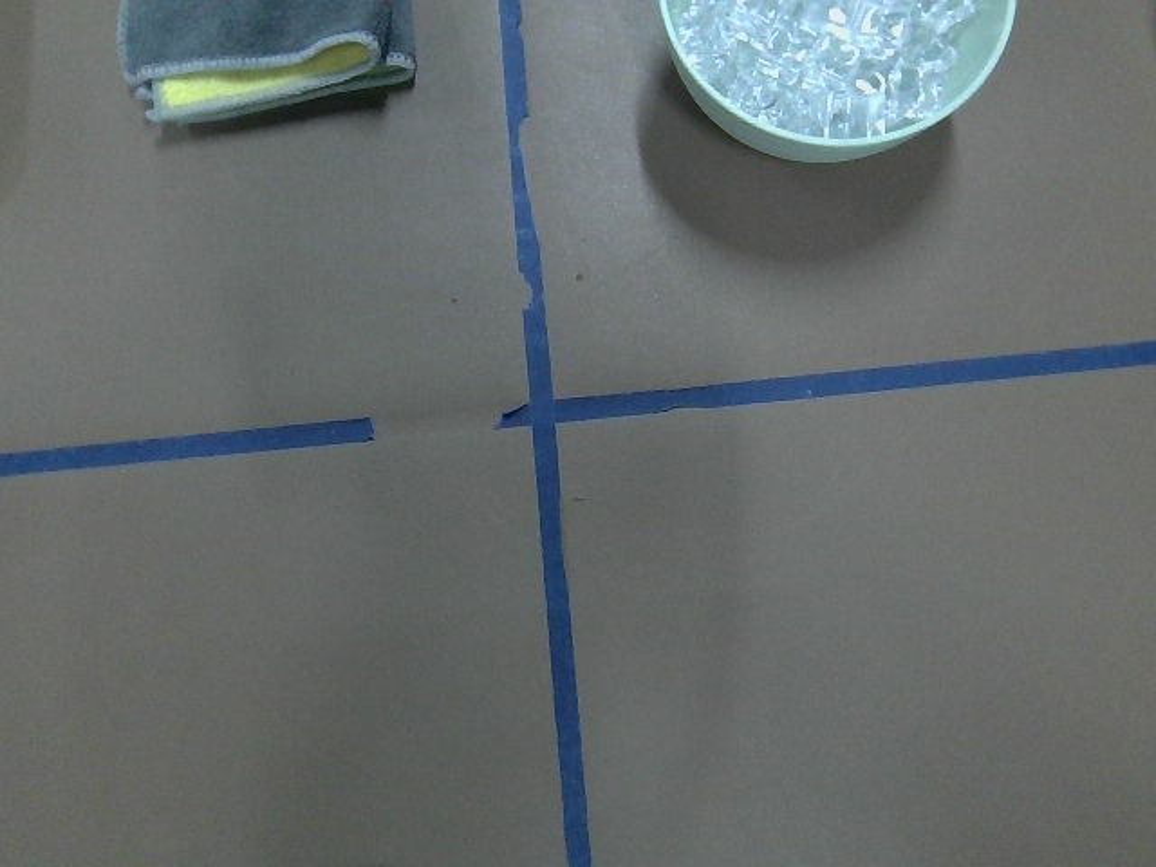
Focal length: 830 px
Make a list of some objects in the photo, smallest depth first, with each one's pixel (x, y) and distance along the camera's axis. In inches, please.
light green bowl: [983, 40]; 12.5 in
gray folded cloth: [194, 60]; 14.0 in
yellow cloth: [179, 91]; 14.1 in

